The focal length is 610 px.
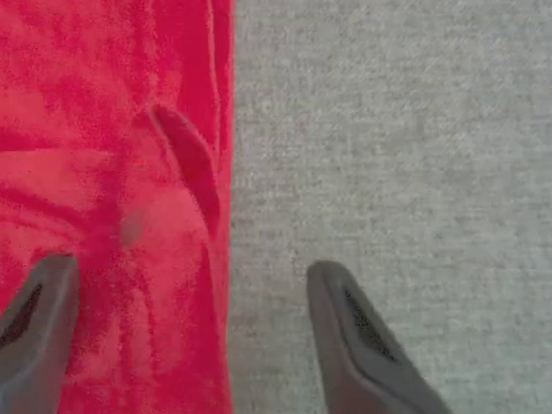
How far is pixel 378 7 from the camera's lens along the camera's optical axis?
13.2cm

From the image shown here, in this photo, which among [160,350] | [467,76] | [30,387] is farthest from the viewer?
[467,76]

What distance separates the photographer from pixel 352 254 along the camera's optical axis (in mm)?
117

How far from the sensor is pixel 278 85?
125 mm

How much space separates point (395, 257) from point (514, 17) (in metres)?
0.057

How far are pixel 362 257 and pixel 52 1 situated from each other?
3.32 inches

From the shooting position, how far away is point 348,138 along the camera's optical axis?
0.123 metres

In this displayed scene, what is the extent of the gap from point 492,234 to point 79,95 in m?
0.084

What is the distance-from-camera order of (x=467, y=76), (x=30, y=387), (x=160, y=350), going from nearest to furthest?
(x=30, y=387), (x=160, y=350), (x=467, y=76)

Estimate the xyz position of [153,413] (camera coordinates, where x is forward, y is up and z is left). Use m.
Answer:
(0.105, -0.037, 0.021)

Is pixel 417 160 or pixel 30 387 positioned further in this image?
pixel 417 160

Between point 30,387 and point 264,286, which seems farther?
point 264,286

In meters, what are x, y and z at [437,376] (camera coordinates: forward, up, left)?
(0.113, -0.030, -0.028)

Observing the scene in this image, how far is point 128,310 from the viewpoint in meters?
0.107

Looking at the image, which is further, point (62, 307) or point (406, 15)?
point (406, 15)

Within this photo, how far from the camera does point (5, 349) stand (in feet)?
0.262

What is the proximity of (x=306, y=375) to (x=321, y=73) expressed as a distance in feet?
0.195

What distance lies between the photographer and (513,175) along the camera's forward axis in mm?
124

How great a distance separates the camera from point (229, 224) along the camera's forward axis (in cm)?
11.6

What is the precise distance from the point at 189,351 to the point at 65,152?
0.150 ft

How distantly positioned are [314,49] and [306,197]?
32mm

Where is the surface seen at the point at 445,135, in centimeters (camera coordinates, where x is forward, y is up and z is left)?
(12.5, 1.4, -3.2)

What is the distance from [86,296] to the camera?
0.355ft
